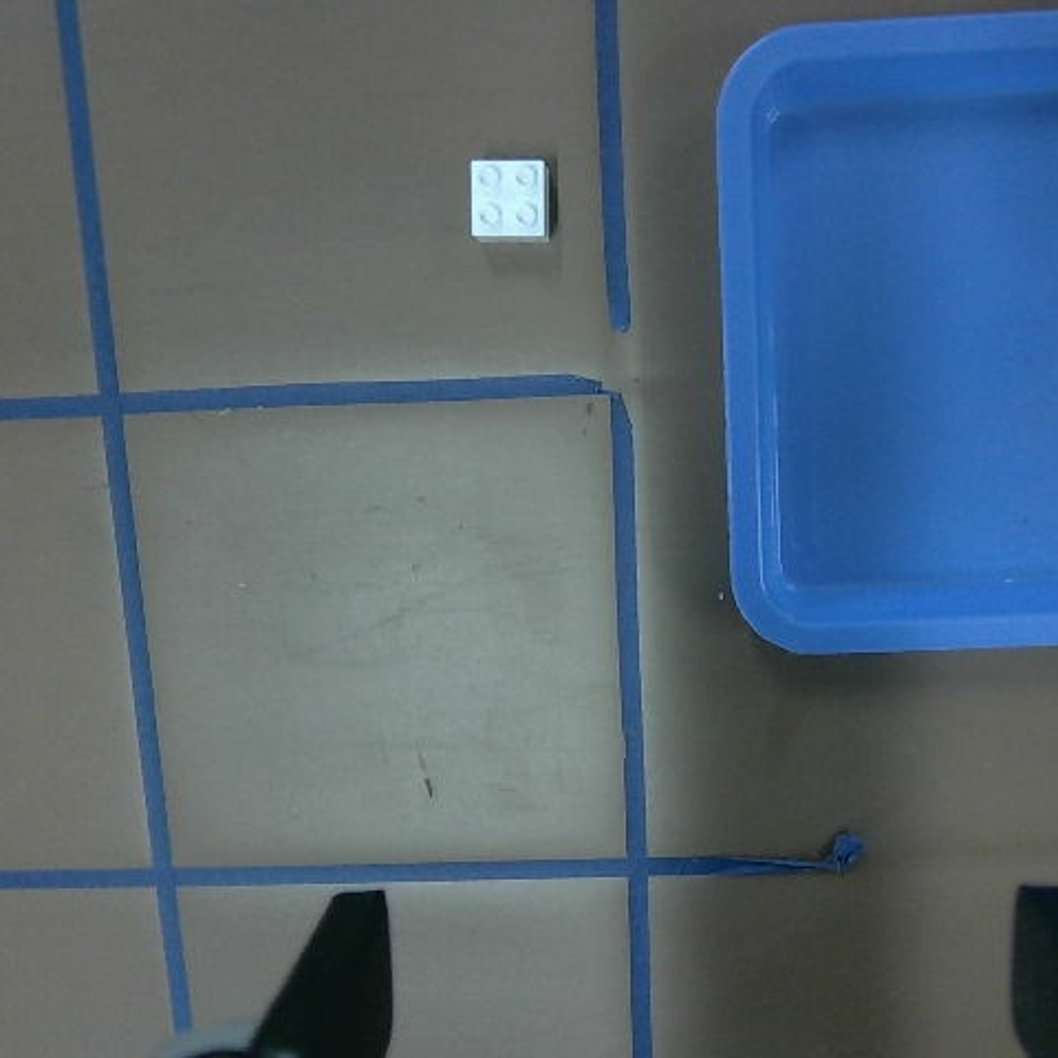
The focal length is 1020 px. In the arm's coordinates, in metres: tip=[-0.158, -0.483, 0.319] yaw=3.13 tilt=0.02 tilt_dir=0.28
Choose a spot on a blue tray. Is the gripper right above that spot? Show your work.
Blue tray: at (1026, 241)
Where the gripper would land: (674, 571)
Error right in the picture: about 0.158 m
Error up in the picture: about 0.147 m
Picture right, in the arm's axes = (cos(yaw), sin(yaw)) = (cos(3.13), sin(3.13)) = (-1.000, 0.012)
Picture up, in the arm's axes = (-sin(yaw), cos(yaw)) = (-0.012, -1.000)
Move = error right * picture right + error up * picture up = 0.158 * (-1.000, 0.012) + 0.147 * (-0.012, -1.000) = (-0.160, -0.145) m
Target = tip + move = (-0.158, -0.483) + (-0.160, -0.145) = (-0.318, -0.628) m
Length of the move = sqrt((-0.160)^2 + (-0.145)^2) = 0.216 m
Lined up (within 0.02 m)? 0.216 >= 0.02, so no
